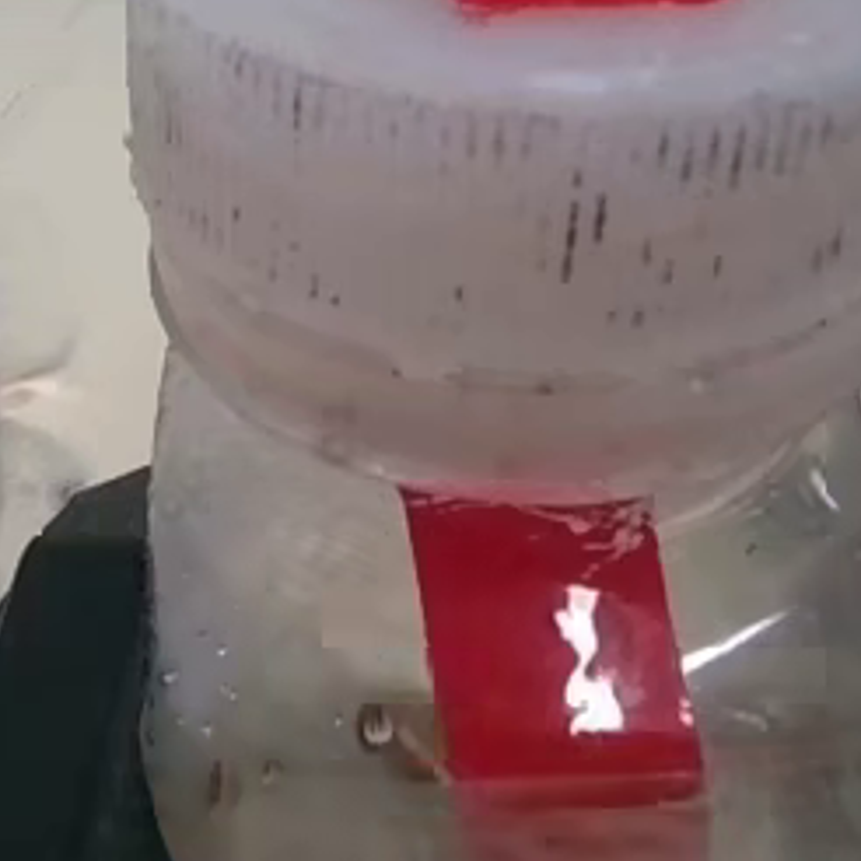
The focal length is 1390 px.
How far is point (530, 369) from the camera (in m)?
0.057
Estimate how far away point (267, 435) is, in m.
0.065
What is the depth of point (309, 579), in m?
0.063
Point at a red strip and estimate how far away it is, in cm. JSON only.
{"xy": [568, 733], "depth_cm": 5.8}
